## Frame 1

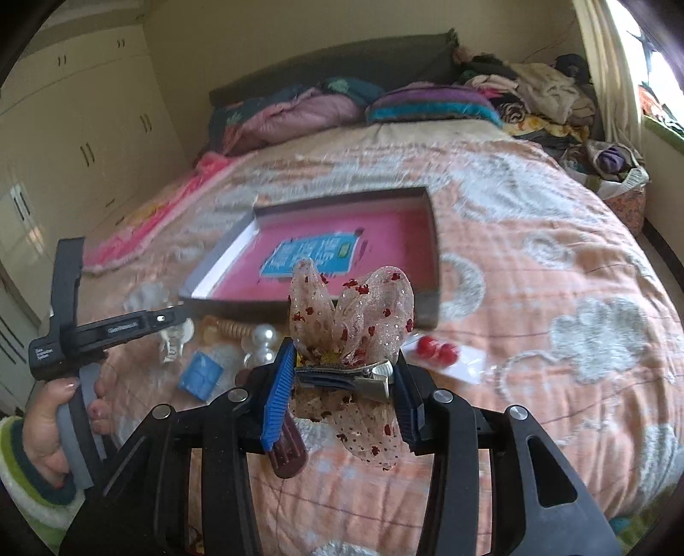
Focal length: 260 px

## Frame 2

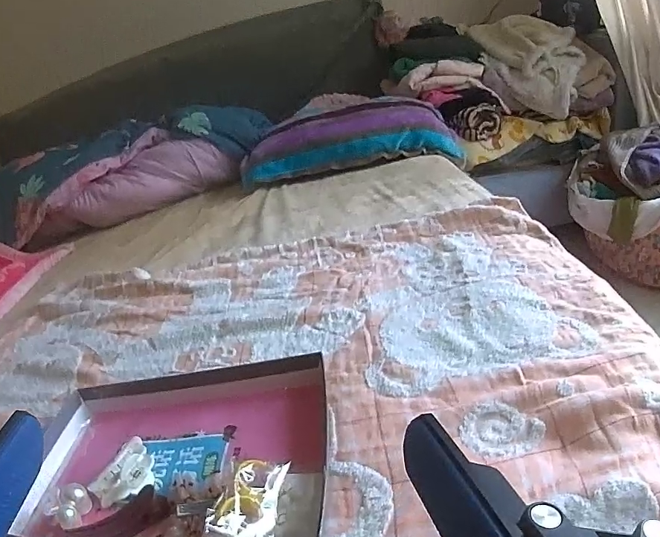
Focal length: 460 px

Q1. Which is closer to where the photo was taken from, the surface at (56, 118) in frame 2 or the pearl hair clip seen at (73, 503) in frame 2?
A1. pearl hair clip seen at (73, 503) in frame 2

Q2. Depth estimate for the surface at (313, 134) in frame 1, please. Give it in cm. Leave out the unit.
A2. 122.9

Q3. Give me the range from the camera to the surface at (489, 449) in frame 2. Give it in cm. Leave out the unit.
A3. 34.4

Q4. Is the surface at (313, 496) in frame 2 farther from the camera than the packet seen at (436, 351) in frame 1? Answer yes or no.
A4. Yes

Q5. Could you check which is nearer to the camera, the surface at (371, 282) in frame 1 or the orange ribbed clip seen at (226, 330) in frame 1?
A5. surface at (371, 282) in frame 1

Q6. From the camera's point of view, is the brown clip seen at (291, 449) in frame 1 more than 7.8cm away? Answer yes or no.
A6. Yes

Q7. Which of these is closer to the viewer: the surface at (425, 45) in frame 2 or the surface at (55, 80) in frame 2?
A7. surface at (425, 45) in frame 2

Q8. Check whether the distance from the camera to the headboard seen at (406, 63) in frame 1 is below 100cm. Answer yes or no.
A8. No

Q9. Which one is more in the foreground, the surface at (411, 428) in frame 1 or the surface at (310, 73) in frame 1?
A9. surface at (411, 428) in frame 1

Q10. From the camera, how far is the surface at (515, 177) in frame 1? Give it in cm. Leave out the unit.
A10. 40.4

